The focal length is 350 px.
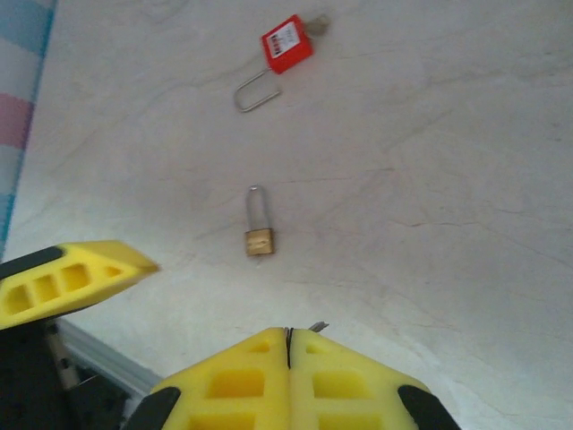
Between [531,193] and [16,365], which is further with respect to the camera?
[531,193]

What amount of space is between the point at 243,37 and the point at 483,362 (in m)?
0.399

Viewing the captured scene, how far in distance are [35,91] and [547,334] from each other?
827mm

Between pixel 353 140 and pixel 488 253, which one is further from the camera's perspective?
pixel 353 140

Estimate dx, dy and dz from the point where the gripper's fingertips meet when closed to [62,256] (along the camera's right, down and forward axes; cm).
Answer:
(-9.4, -1.8, 5.4)

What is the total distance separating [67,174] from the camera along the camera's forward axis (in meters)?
0.544

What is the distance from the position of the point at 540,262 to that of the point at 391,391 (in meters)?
0.257

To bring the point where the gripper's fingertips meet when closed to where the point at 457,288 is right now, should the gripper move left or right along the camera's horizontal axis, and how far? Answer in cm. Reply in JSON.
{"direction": "right", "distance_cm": 13.8}

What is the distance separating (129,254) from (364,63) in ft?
0.918

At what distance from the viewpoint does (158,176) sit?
44.8 cm

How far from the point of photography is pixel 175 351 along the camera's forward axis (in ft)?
1.338

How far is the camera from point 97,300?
0.582 ft

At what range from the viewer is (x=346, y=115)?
1.101 feet

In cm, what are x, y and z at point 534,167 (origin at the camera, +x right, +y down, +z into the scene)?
(18.9, -3.6, 26.1)

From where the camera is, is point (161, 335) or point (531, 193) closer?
point (531, 193)

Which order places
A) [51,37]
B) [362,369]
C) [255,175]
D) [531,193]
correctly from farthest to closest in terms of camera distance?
1. [51,37]
2. [255,175]
3. [531,193]
4. [362,369]

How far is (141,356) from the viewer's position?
43.3 cm

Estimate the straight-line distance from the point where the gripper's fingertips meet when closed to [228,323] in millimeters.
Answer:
301

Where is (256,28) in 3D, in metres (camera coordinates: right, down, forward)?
(-0.029, -0.213, 0.397)

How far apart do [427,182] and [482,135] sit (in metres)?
0.054

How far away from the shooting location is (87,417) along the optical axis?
181 millimetres

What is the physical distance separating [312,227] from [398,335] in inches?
4.81

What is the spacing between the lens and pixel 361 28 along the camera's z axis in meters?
0.337

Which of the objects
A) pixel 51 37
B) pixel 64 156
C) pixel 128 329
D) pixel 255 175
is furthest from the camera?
pixel 51 37

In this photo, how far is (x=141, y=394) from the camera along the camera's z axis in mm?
419

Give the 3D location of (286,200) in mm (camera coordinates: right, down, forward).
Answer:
(5, -16, 357)

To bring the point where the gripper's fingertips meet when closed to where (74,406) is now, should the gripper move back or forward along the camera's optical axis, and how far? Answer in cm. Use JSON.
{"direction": "forward", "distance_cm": 8.5}
